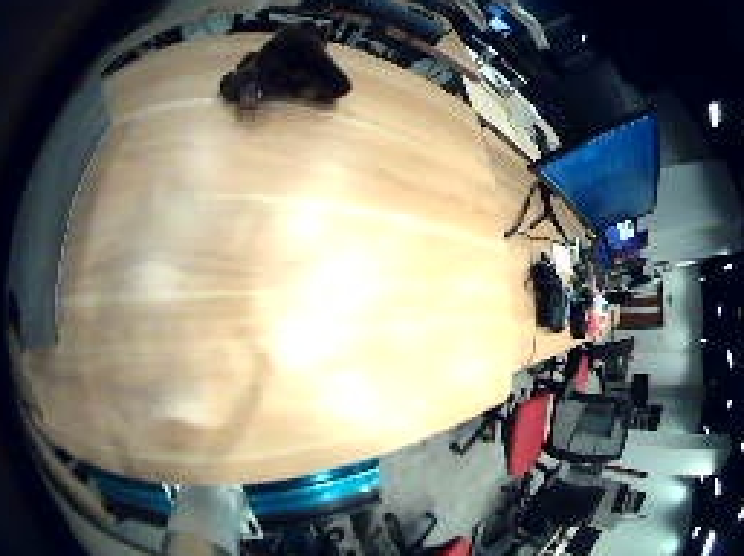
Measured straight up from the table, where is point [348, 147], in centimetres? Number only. 0.0
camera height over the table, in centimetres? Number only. 24.6
